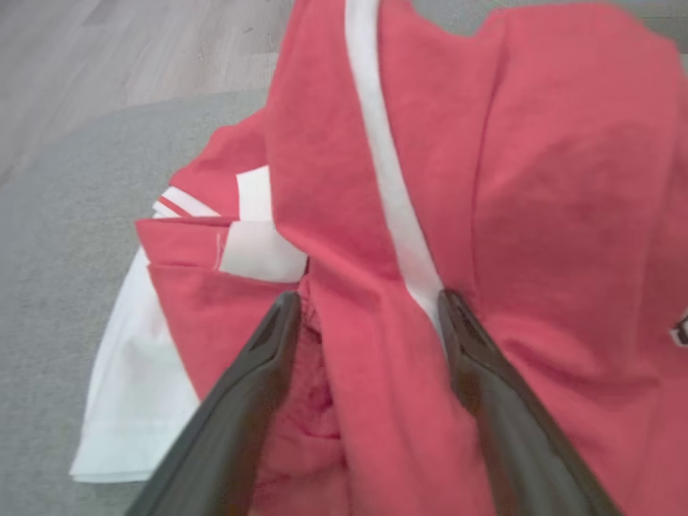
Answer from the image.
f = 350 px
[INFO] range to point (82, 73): 103.1 centimetres
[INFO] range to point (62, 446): 14.3 centimetres
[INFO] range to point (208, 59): 100.8 centimetres
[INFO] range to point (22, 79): 104.7 centimetres
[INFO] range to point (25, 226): 21.5 centimetres
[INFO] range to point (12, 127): 92.3 centimetres
